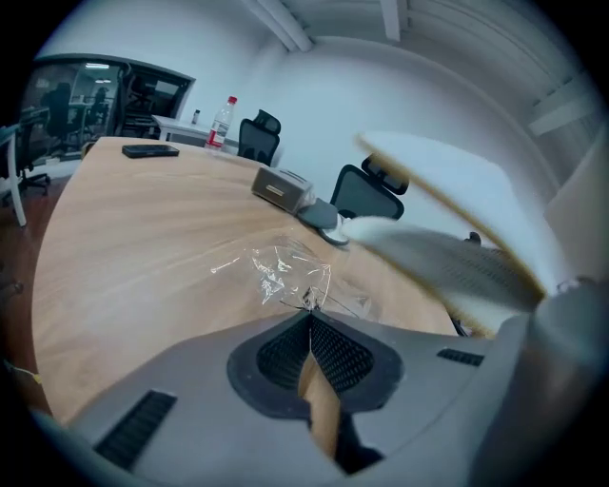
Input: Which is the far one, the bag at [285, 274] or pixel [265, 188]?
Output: pixel [265, 188]
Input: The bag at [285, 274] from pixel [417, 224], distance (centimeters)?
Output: around 146.5 centimeters
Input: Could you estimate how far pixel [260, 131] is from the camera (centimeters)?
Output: around 118.2 centimeters
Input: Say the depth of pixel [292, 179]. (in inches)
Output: around 14.6 inches
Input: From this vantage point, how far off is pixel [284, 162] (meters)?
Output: around 1.601 meters
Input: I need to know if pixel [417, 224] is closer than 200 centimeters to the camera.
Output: yep
